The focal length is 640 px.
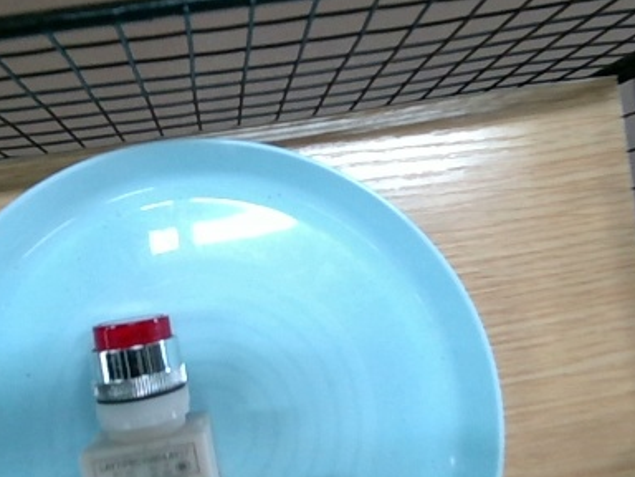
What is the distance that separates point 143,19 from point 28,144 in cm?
11.7

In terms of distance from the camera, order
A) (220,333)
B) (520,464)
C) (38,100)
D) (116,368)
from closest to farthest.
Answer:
(38,100) → (116,368) → (220,333) → (520,464)

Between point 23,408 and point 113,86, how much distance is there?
10.8cm

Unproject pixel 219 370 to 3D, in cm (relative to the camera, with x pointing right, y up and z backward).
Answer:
(-3.4, -4.5, -21.4)

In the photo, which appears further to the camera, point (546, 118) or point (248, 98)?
point (546, 118)

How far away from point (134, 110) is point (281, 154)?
4.8 cm

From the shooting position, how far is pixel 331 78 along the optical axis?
217 millimetres

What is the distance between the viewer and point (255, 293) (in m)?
0.212

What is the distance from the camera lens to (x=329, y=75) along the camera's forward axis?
0.216 m

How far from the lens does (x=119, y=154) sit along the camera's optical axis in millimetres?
197

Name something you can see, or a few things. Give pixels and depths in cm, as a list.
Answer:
- button (146,459): 18.4 cm
- plate (346,356): 21.9 cm

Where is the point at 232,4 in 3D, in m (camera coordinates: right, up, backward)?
(-0.016, 0.042, -0.118)

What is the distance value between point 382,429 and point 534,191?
0.108m

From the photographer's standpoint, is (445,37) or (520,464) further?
(520,464)

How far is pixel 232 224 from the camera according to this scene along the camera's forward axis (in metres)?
0.215

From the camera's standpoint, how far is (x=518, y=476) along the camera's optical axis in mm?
250

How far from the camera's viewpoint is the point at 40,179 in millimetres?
218

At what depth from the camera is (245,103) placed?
0.222 meters
